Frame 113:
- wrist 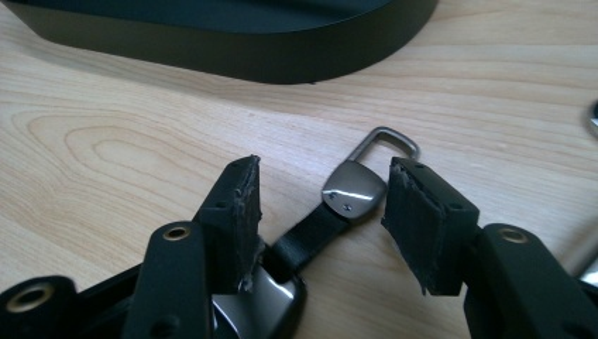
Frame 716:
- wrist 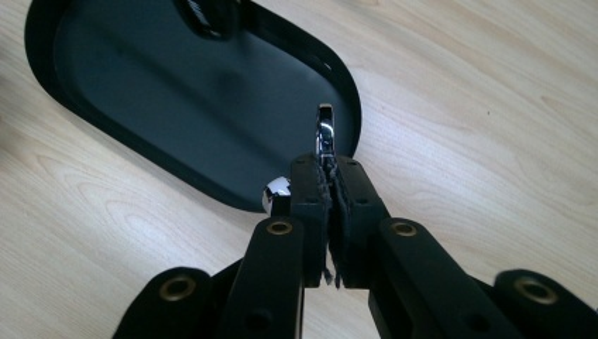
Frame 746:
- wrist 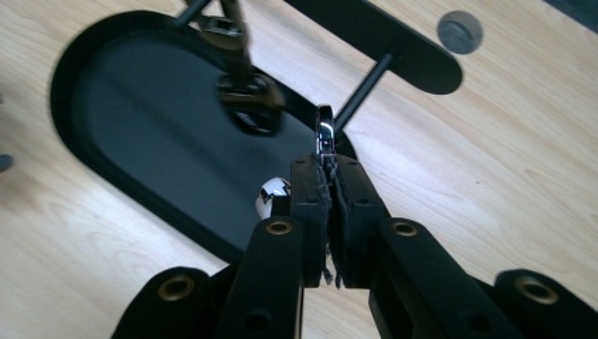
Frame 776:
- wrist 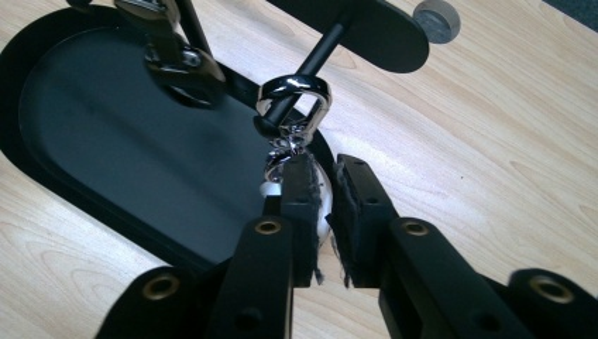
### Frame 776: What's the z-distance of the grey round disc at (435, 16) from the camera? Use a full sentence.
From where the picture was taken, the grey round disc at (435, 16) is about 0.309 m away.

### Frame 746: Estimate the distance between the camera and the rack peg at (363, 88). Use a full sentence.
Seen from the camera, the rack peg at (363, 88) lies at a depth of 0.104 m.

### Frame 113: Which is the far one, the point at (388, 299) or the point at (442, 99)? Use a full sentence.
Measured from the camera, the farther of the point at (388, 299) and the point at (442, 99) is the point at (442, 99).

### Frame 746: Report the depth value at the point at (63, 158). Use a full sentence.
The point at (63, 158) has a depth from the camera of 0.285 m.

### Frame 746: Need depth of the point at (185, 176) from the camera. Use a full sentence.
The depth of the point at (185, 176) is 0.287 m.

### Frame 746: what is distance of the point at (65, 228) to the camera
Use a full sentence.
The point at (65, 228) lies at roughly 0.278 m from the camera.

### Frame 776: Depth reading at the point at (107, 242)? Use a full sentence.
From where the picture was taken, the point at (107, 242) is about 0.256 m away.

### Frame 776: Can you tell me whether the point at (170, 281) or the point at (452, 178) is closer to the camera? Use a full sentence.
Comparing the point at (170, 281) with the point at (452, 178), the nearer to the camera is the point at (170, 281).

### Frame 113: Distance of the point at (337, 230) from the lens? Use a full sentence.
The distance from the camera to the point at (337, 230) is 0.109 m.

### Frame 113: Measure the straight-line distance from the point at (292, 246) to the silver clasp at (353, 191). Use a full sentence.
The point at (292, 246) and the silver clasp at (353, 191) sit about 0.029 m from each other.

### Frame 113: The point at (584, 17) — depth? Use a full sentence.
The camera sees the point at (584, 17) at a depth of 0.138 m.

